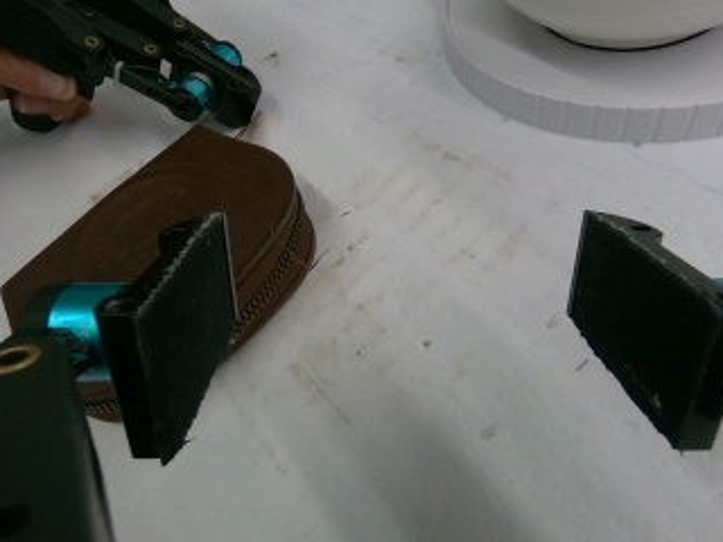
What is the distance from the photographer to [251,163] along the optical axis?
181 millimetres

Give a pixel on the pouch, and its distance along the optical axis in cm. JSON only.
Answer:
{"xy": [190, 204], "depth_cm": 17.9}

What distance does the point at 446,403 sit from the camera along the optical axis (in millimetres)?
139

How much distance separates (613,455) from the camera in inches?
4.78

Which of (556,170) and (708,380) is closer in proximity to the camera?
(708,380)

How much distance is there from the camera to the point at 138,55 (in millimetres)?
207

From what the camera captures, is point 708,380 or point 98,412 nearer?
point 708,380

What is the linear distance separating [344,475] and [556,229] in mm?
102

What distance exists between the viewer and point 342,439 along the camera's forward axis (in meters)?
0.141

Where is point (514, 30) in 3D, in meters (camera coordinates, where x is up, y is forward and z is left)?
(0.100, 0.203, -0.063)

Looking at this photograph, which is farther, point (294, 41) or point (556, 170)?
point (294, 41)

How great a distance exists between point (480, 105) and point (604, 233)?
12.5 centimetres

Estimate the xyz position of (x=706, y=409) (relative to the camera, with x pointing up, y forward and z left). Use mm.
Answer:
(-21, 74, -52)

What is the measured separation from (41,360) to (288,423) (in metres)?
0.091

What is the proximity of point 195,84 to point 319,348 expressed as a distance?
0.138 meters

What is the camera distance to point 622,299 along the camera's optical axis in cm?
9.1

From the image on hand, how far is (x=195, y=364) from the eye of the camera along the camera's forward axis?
89 mm

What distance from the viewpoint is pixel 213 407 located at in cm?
15.7
